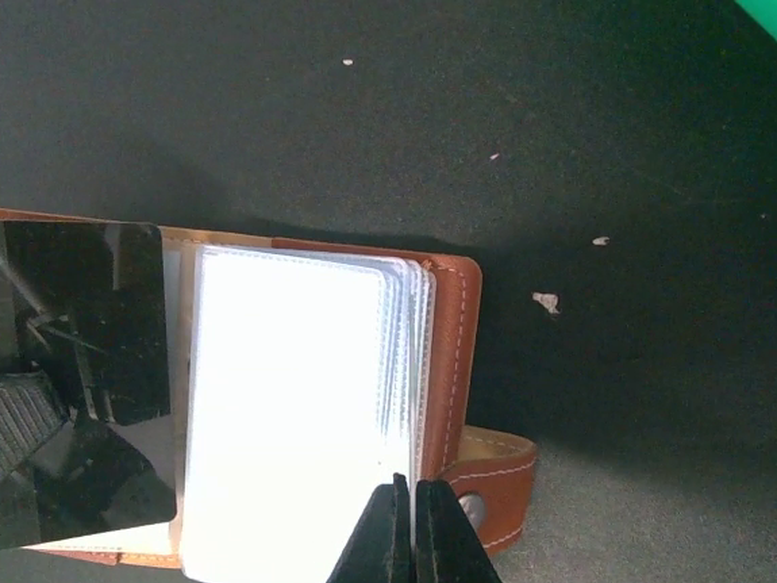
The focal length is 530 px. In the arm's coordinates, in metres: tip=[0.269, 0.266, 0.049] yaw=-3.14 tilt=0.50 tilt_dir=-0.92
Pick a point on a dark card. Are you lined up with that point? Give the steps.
Dark card: pixel (69, 382)
Spot straight below the gripper: (450, 461)
Error right in the image ≈ -0.095 m
Error up in the image ≈ 0.017 m
Image right, in the arm's axes = (cos(yaw), sin(yaw)) = (cos(-3.14), sin(-3.14)) = (-1.000, -0.002)
Image up, in the arm's axes = (-sin(yaw), cos(yaw)) = (0.002, -1.000)
Move = error right × image right + error up × image up = -0.095 × (-1.000, -0.002) + 0.017 × (0.002, -1.000) = (0.095, -0.017) m
Goal = tip + move = (0.269, 0.266) + (0.095, -0.017) = (0.364, 0.249) m
Distance to move = √(0.095² + (-0.017)²) = 0.097 m
Lined up (within 0.02 m)? 0.097 ≥ 0.02, so no
